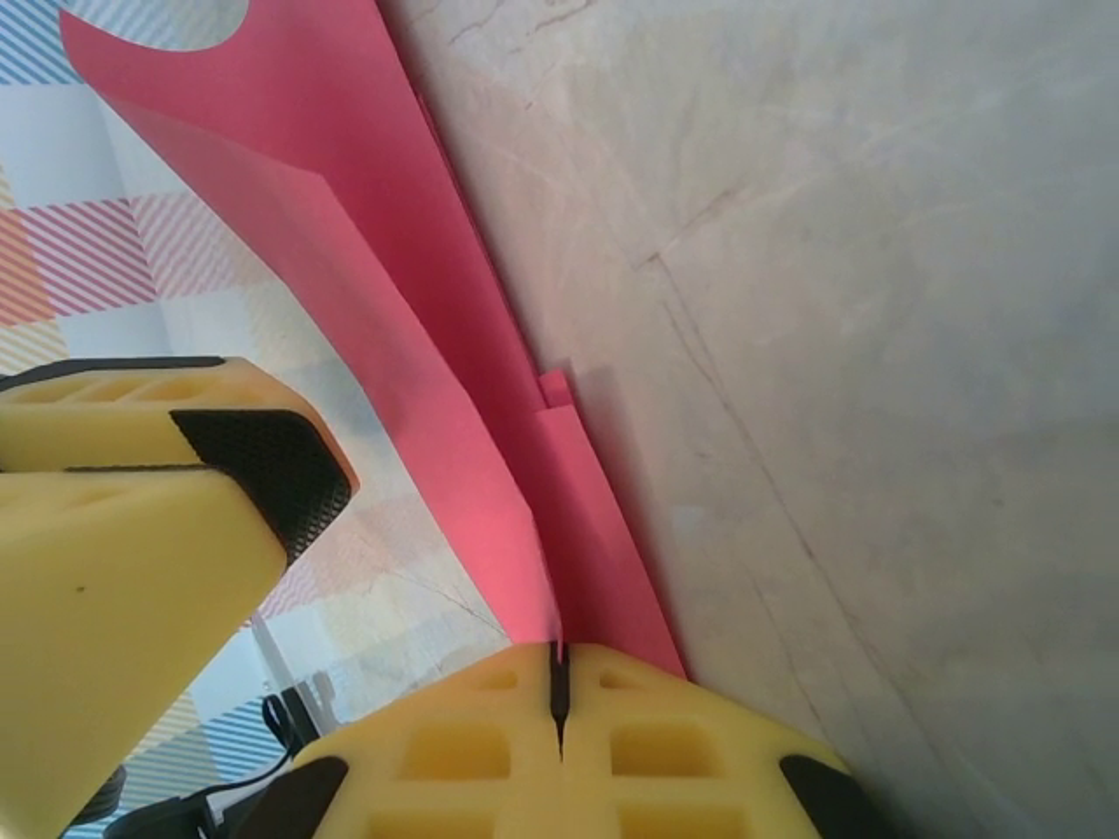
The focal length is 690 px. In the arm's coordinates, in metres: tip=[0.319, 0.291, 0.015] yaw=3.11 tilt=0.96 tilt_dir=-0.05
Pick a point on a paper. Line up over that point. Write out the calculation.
Paper: pixel (317, 161)
Where the gripper would land: (601, 659)
Gap right in the picture ≈ -0.049 m
Gap up in the picture ≈ 0.063 m
Picture right, in the arm's axes = (cos(yaw), sin(yaw)) = (cos(3.11), sin(3.11)) = (-1.000, 0.032)
Picture up, in the arm's axes = (-sin(yaw), cos(yaw)) = (-0.032, -1.000)
Move = gap right × picture right + gap up × picture up = -0.049 × (-1.000, 0.032) + 0.063 × (-0.032, -1.000) = (0.047, -0.065) m
Goal = tip + move = (0.319, 0.291) + (0.047, -0.065) = (0.366, 0.226) m
Length of the move = √(0.047² + (-0.065)²) = 0.080 m
Already lined up (within 0.02 m)? 0.080 ≥ 0.02, so no
